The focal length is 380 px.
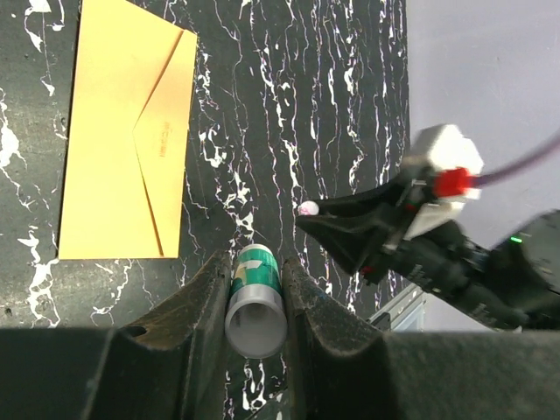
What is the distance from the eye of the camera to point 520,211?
0.72 m

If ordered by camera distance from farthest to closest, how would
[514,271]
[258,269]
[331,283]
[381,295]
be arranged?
[381,295] → [331,283] → [514,271] → [258,269]

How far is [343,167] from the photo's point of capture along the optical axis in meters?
0.60

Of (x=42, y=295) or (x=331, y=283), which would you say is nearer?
(x=42, y=295)

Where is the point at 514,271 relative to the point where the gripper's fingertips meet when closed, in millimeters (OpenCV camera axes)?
(167, 22, 111)

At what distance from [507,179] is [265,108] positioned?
0.53 meters

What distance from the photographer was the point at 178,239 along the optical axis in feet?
1.20

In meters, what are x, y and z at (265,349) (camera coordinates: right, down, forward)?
(-0.005, 0.044, 0.119)

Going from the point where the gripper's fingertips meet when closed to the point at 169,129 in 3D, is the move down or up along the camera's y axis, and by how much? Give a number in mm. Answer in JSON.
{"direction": "up", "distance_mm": 95}

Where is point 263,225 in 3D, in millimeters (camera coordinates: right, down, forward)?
(-20, 19, 464)

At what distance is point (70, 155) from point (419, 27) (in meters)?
0.74

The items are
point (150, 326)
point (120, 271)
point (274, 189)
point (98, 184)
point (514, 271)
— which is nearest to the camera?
point (150, 326)

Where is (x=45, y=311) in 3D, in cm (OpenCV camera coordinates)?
(-17.9, 7.7, 27.8)

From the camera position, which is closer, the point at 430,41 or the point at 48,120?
the point at 48,120

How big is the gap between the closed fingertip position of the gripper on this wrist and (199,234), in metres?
0.25

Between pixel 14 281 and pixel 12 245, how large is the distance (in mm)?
26

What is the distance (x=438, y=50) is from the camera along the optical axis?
0.76 meters

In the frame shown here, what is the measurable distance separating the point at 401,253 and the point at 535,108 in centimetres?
55.1

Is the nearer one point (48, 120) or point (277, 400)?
point (48, 120)

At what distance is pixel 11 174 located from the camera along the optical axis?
10.14 inches

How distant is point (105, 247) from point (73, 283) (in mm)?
37

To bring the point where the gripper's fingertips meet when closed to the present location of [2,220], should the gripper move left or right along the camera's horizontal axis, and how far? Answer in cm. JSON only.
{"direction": "left", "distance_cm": 18.6}

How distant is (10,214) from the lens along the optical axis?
0.26 m

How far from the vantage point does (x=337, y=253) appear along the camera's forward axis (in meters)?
0.38

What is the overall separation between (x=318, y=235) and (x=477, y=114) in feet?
1.74

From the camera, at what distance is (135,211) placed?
0.33 m

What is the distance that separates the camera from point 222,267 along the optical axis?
0.12 meters
